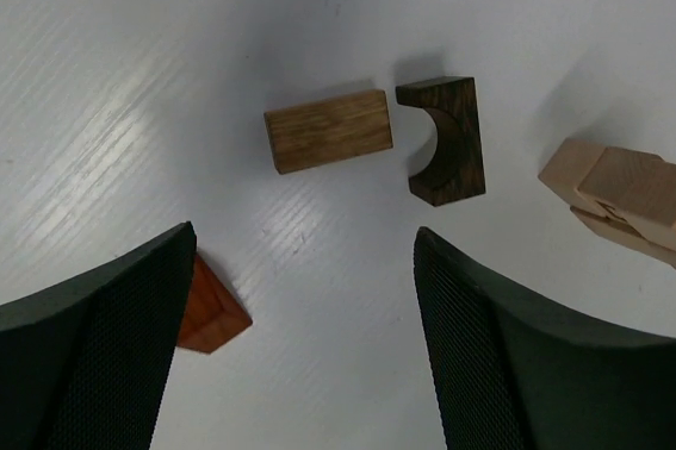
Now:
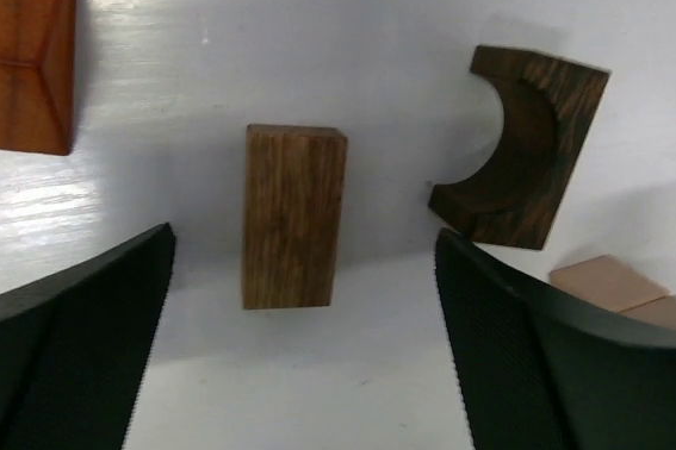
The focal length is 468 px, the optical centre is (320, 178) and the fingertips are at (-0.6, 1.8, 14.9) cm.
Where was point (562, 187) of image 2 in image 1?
[478, 152]
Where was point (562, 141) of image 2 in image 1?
[464, 127]
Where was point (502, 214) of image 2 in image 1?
[449, 183]
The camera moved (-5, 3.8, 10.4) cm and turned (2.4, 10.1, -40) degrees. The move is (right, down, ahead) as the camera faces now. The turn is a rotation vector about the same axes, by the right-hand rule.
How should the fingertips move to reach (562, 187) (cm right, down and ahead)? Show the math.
Match in image 1: (478, 152)
Lens distortion: small
Without the rotation = (478, 152) rotated by (-2.4, -10.1, 40) degrees = (371, 247)
Parallax in x = 371 - 562 = -191 px
Pixels from centre = 371 - 320 = 51 px
Depth = (focal length * move right - pixels from centre * move ahead) / parallax = (468 * (-5) - 51 * 10.4) / (-191) = (-2340 - 530.4) / (-191) = -2870.4 / (-191) = 15.0 cm
Right of the camera = (x - centre x) * depth / focal length = (562 - 320) * 15.0 / 468 = 7.8 cm
Down from the camera = (y - centre y) * depth / focal length = (187 - 178) * 15.0 / 468 = 0.3 cm
Offset = (right, down, depth) - fingertips = (7.8, 0.3, 15.0) - (-0.6, 1.8, 14.9) = (8.4, -1.5, 0.1) cm
Would closing now pinch that exact spot? no
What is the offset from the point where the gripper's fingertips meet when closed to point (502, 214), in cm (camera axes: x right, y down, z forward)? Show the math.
Match in image 1: (449, 183)
Lens distortion: small
Without the rotation = (449, 183) rotated by (-2.4, -10.1, 40) degrees = (331, 253)
Parallax in x = 331 - 502 = -171 px
Pixels from centre = 331 - 320 = 11 px
Depth = (focal length * move right - pixels from centre * move ahead) / parallax = (468 * (-5) - 11 * 10.4) / (-171) = (-2340 - 114.4) / (-171) = -2454.4 / (-171) = 14.4 cm
Right of the camera = (x - centre x) * depth / focal length = (502 - 320) * 14.4 / 468 = 5.6 cm
Down from the camera = (y - centre y) * depth / focal length = (214 - 178) * 14.4 / 468 = 1.1 cm
Offset = (right, down, depth) - fingertips = (5.6, 1.1, 14.4) - (-0.6, 1.8, 14.9) = (6.2, -0.7, -0.5) cm
Would closing now pinch that exact spot? no
